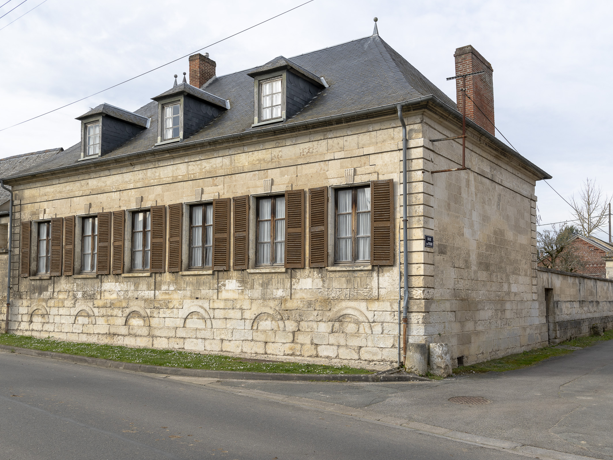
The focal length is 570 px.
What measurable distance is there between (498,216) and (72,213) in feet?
41.9

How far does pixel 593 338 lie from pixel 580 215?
23.9 meters

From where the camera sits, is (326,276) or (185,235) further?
(185,235)

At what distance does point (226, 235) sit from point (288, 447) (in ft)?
28.9

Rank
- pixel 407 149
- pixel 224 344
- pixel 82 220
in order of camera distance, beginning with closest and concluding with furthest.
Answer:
pixel 407 149 → pixel 224 344 → pixel 82 220

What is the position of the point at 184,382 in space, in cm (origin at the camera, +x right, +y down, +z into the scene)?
(-226, 284, 1068)

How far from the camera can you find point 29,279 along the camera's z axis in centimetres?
1916

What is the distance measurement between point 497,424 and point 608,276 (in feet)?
80.8

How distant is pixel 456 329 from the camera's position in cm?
1218

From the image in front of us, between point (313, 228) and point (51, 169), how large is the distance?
33.1ft

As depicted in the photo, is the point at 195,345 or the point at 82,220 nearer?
the point at 195,345

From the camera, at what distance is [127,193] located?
16.7 meters

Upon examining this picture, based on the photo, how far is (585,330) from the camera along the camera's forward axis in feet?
70.2

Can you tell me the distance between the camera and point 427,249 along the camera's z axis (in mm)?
11309

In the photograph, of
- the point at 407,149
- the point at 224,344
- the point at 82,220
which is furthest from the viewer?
the point at 82,220

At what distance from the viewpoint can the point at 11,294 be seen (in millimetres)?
19731

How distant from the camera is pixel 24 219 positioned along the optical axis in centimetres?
1963

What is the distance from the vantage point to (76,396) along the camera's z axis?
28.6ft

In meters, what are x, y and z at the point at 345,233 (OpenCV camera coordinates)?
(0.88, 0.07, 12.57)

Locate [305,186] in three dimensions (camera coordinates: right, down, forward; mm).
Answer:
(-19, -995, 13112)

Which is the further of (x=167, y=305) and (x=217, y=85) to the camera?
(x=217, y=85)

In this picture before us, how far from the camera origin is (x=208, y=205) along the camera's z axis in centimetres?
1511

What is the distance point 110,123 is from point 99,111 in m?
0.50
